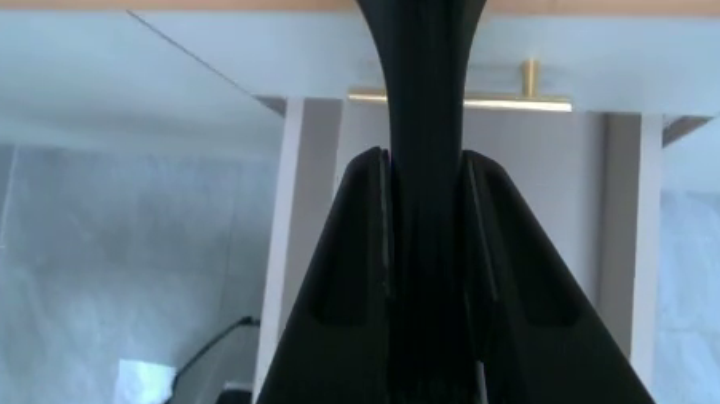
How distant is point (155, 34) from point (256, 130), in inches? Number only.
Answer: 12.1
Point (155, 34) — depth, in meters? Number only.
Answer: 0.334
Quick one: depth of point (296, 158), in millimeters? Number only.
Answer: 525
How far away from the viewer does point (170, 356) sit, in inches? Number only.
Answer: 43.3
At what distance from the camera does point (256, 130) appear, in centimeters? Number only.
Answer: 64.1
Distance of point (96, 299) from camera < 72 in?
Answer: yes
